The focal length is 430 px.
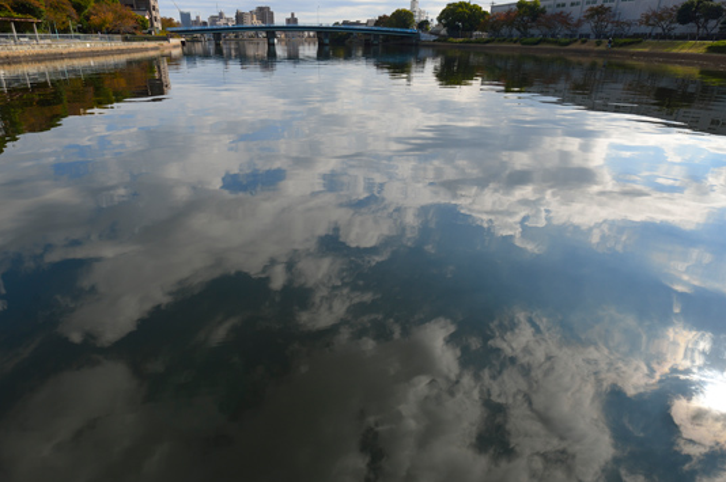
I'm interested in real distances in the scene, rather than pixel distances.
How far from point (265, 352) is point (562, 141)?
489 inches

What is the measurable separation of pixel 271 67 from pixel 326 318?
54.6 m

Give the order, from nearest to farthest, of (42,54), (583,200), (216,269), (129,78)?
(216,269) → (583,200) → (129,78) → (42,54)

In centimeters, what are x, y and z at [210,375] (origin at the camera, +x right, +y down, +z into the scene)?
(-143, 125, 391)

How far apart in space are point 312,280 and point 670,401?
12.7 feet

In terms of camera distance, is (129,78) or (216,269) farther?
(129,78)

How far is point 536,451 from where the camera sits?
11.3 feet

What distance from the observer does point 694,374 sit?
14.0 feet

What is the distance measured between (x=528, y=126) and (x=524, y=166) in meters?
5.96

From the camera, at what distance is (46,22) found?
2632 inches

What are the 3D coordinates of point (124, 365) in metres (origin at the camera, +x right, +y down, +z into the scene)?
(-2.31, 1.21, 4.03)

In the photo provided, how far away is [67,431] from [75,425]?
0.21 feet

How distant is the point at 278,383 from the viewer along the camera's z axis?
387cm

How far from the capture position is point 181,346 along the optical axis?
4.25 meters

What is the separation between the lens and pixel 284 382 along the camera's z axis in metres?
3.88

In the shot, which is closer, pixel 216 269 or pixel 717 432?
pixel 717 432

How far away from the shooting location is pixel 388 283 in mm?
5494

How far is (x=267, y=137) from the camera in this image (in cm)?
1306

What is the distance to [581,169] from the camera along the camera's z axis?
421 inches

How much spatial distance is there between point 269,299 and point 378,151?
7.52 m

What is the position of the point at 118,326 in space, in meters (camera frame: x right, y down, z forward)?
(-2.68, 0.94, 4.56)

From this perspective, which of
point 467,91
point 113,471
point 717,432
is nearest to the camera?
point 113,471

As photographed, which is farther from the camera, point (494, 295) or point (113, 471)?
point (494, 295)
